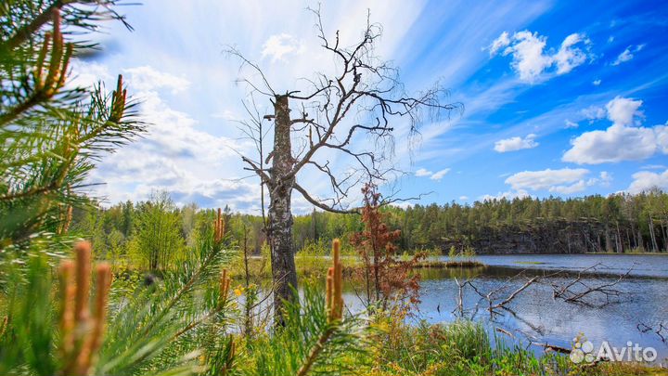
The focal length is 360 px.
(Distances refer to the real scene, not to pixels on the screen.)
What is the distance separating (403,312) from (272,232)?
2501 mm

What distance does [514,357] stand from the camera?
5934 mm

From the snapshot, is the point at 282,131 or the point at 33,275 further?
the point at 282,131

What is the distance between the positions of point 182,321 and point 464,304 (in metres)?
14.1

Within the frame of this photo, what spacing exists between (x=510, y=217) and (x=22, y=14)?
84.9 metres

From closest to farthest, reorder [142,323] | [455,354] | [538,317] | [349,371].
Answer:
[349,371]
[142,323]
[455,354]
[538,317]

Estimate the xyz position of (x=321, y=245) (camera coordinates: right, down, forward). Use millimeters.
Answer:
(-865, 3973, 24547)

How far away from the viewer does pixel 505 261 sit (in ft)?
140

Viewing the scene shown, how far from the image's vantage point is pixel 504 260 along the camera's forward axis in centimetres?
4509

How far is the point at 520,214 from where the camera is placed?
79438mm

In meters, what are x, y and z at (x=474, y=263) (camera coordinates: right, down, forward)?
(13.26, 7.09, 33.53)

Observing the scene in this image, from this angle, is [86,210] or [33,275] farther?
[86,210]

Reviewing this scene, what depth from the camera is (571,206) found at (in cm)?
7556

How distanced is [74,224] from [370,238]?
7602 millimetres

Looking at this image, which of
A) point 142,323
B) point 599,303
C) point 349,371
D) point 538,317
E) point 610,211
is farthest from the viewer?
point 610,211

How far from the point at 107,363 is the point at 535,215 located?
88.5 metres

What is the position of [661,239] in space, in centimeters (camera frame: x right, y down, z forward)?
(6119, 952, 6631)

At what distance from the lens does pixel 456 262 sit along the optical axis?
33.8 metres

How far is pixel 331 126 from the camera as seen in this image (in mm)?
6145

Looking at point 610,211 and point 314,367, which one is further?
point 610,211

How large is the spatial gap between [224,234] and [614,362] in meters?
7.96

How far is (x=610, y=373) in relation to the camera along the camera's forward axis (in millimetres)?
5508

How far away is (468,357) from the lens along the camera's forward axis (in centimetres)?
636
